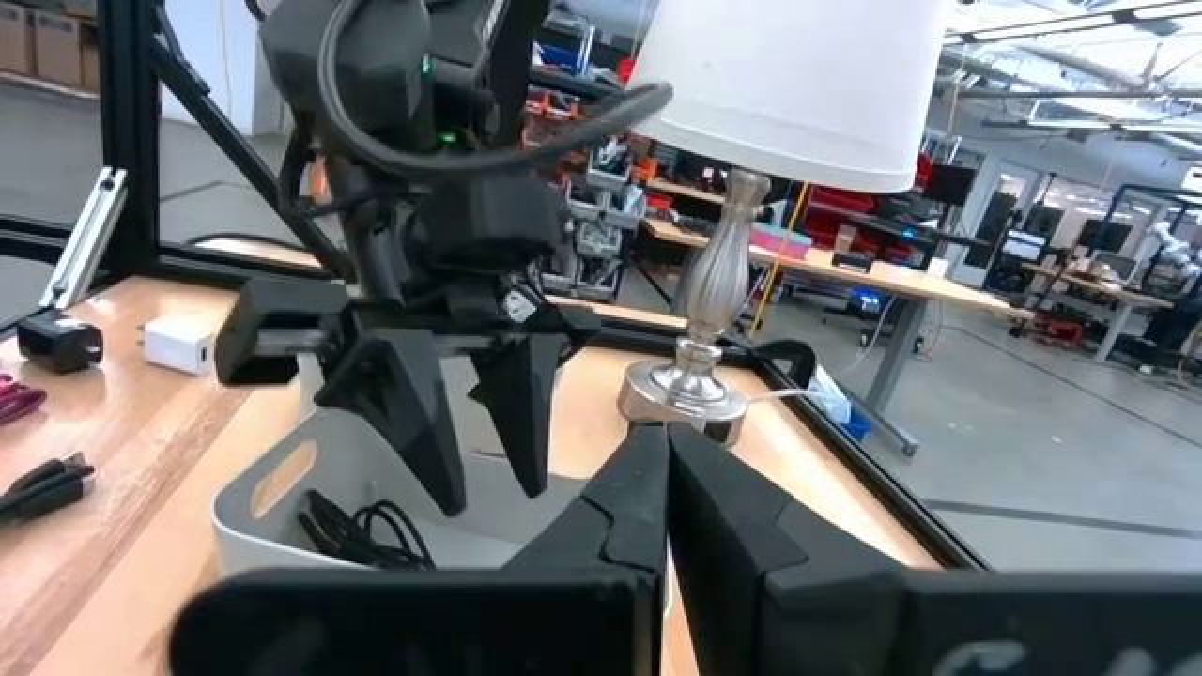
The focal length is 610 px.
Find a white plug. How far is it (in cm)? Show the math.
Pixel: (177, 348)
Opposite edges: (171, 366), (183, 317)
Span in pixels = √((183 − 171)² + (366 − 317)²) = 50 px
True span ≈ 4.0 cm
Depth = focal length × true span / span in pixels = 610 × 4.0 / 50 = 48.8 cm
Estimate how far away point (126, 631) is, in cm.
26.8
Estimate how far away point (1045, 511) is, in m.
2.506
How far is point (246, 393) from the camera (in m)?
0.469
